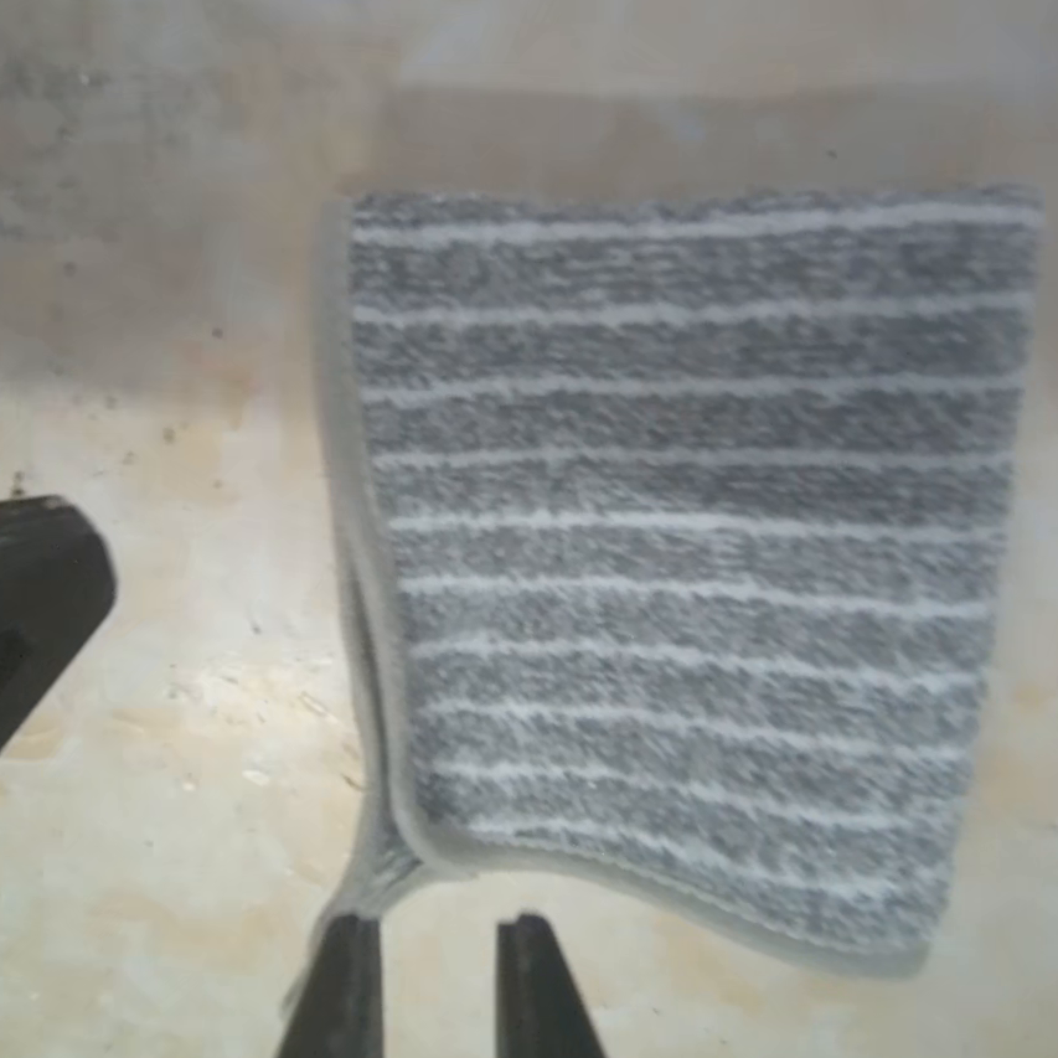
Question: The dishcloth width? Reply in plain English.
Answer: 0.124 meters wide.

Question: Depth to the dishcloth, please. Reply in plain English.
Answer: Around 0.155 meters.

